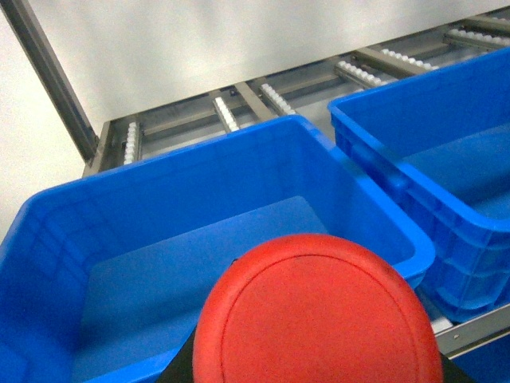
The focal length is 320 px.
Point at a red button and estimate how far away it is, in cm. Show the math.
Pixel: (315, 315)
Edges: (203, 308), (423, 308)
Size in pixels = 423 − 203 = 220 px
Real size ≈ 4.8 cm
Depth = focal length × real size ÷ size in pixels = 320 × 4.8 ÷ 220 = 7.0 cm
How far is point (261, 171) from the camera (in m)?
0.524
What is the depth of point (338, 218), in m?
0.434
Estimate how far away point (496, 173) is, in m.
0.547
